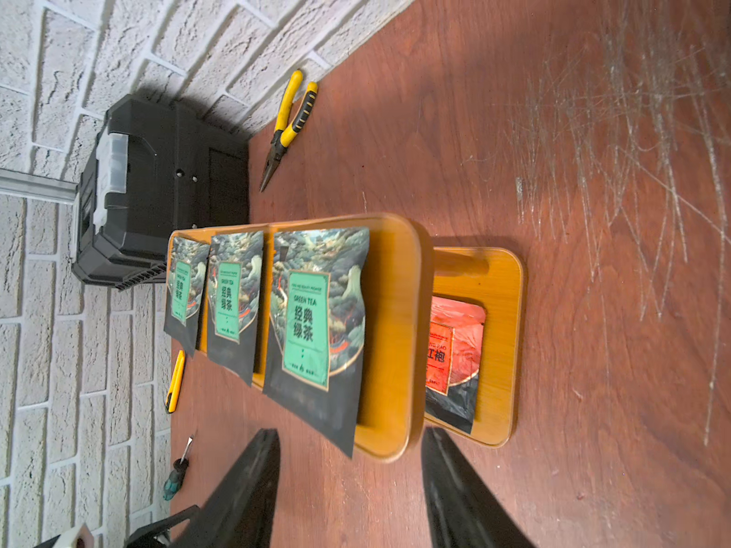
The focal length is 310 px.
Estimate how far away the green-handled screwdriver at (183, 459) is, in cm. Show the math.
True span ≈ 13.8 cm
Edges: (166, 500), (193, 437)
Apparent span = √((193 − 166)² + (500 − 437)²) = 69 px
Distance = focal length × true span / apparent span = 310 × 13.8 / 69 = 62.0 cm
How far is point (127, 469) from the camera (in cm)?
70.2
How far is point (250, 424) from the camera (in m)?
0.477
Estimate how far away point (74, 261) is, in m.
0.582
